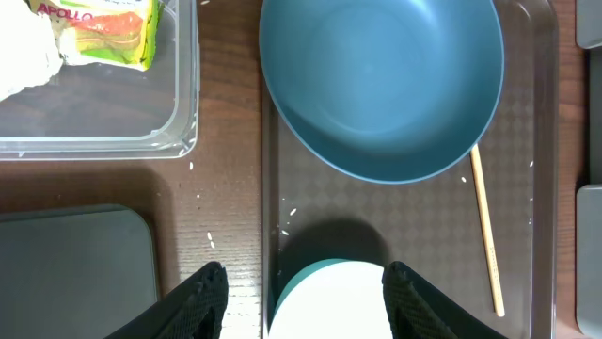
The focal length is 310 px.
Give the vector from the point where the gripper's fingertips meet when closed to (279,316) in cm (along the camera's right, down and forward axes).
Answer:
(-1.6, 7.2, 12.4)

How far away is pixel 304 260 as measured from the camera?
26.5 centimetres

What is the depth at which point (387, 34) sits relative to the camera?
0.913 feet

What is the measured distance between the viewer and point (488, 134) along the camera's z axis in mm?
306

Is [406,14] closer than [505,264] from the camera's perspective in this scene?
Yes

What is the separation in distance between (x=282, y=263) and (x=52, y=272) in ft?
0.559

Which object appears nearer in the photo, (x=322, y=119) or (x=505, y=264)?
(x=322, y=119)

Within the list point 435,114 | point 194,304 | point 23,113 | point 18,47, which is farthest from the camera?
point 435,114

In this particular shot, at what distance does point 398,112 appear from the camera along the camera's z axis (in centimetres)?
28.1

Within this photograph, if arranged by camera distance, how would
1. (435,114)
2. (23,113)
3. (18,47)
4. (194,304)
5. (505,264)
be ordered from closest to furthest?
(194,304) < (18,47) < (23,113) < (435,114) < (505,264)

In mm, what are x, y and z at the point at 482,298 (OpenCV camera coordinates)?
(182, 131, 308)

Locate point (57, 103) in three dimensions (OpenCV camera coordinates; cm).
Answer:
(-18.0, -4.9, 22.2)

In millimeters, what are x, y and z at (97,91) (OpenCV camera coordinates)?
(-155, -59, 228)

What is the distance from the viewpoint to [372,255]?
0.916ft

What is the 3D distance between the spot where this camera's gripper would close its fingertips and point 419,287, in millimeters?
37

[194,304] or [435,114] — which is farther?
[435,114]

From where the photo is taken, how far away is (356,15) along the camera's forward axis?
27.1cm

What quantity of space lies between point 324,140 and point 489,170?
181mm

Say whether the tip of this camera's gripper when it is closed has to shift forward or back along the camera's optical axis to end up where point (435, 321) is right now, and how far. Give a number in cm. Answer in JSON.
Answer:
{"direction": "back", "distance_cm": 3.5}

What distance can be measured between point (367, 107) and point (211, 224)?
16.9 centimetres

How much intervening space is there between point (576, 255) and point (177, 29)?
0.465 metres

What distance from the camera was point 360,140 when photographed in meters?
0.271

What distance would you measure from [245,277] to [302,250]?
0.052m

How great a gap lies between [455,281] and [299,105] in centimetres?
22.9

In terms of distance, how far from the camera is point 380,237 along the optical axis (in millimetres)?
281

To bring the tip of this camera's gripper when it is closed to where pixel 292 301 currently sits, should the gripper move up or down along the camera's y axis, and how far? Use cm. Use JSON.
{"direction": "down", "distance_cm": 6.3}

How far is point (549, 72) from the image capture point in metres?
0.316
